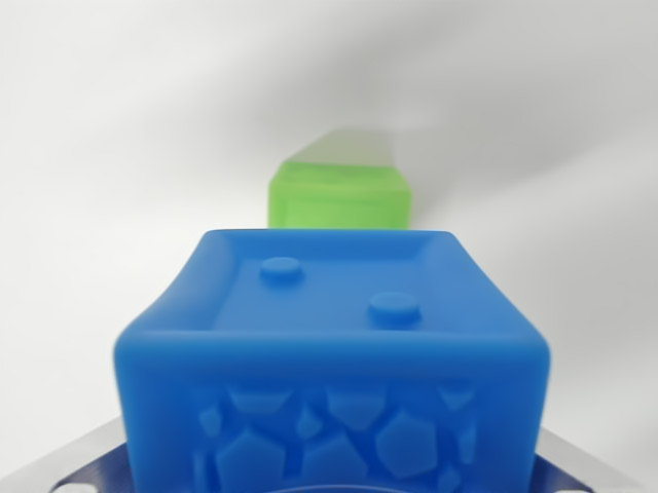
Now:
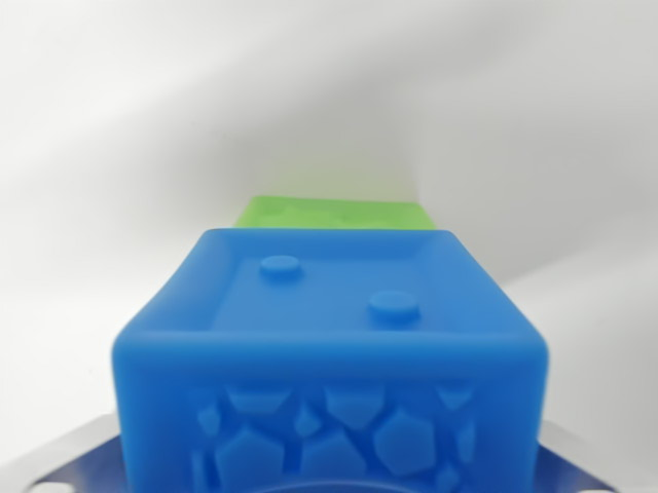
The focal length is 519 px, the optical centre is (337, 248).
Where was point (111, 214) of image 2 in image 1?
[187, 172]
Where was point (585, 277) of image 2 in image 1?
[507, 218]
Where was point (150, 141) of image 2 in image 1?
[215, 123]
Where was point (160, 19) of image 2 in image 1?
[225, 42]
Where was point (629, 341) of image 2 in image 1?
[540, 264]
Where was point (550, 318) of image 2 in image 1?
[485, 248]
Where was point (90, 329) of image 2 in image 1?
[169, 253]
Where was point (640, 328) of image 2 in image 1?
[547, 254]
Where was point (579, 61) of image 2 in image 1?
[498, 71]
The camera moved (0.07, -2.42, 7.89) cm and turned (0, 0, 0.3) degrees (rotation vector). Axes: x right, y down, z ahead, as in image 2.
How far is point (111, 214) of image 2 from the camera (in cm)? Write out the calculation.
Match in image 1: (187, 172)
Lens distortion: small
With the camera's turn undone = (187, 172) rotated by (0, 0, -0.3) degrees = (187, 173)
Shift in x = 187 - 111 = 76 px
Pixels from centre = 187 - 337 = -150 px
Depth = (focal length * move right - pixels from centre * move ahead) / shift = (519 * 0.07 - (-150) * 7.89) / 76 = (36.33 - (-1183.5)) / 76 = 1219.83 / 76 = 16.1 cm
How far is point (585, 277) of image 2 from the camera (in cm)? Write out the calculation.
Match in image 1: (507, 218)
Lens distortion: small
With the camera's turn undone = (507, 218) rotated by (0, 0, -0.3) degrees = (507, 217)
Shift in x = 507 - 585 = -78 px
Pixels from centre = 507 - 337 = 170 px
Depth = (focal length * move right - pixels from centre * move ahead) / shift = (519 * 0.07 - 170 * 7.89) / (-78) = (36.33 - 1341.3) / (-78) = -1304.97 / (-78) = 16.7 cm
